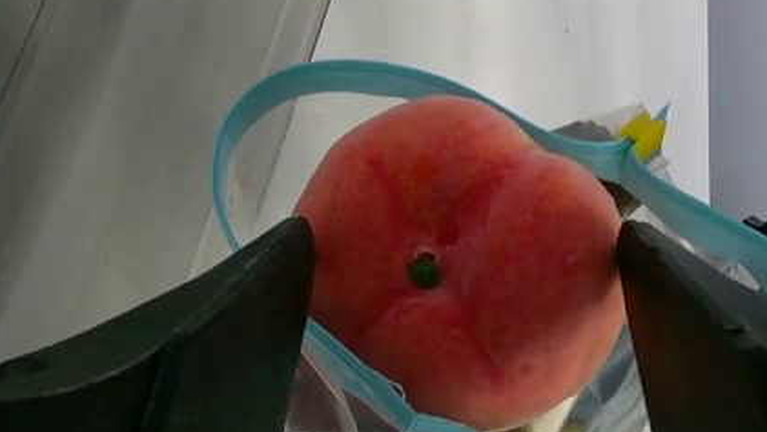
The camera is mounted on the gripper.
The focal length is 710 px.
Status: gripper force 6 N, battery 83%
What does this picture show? A reddish peach is held between two black gripper fingers, with a light blue strip looping around it.
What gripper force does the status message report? The reported gripper force is 6 N.
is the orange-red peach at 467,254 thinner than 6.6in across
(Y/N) Y
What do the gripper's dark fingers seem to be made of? They seem to be made of a black rubber or plastic material.
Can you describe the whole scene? Two dark gripper fingers reach in from the left and right and hold a round, reddish peach with a small green spot near its middle. A light blue strip, which looks like the edge of a clear bag, curves around the fruit. Behind it are pale grey and white surfaces, with a bit of yellow on the right.
